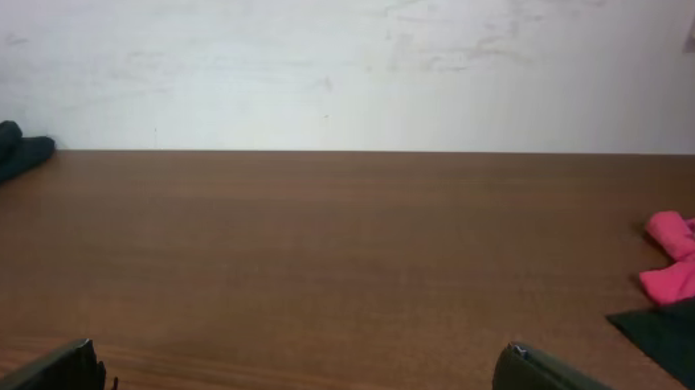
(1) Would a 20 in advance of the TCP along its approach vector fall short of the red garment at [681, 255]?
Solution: No.
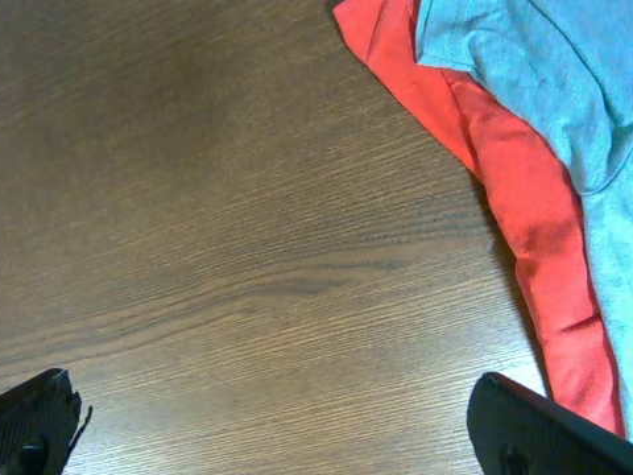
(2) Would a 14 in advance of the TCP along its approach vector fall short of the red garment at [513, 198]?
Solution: No.
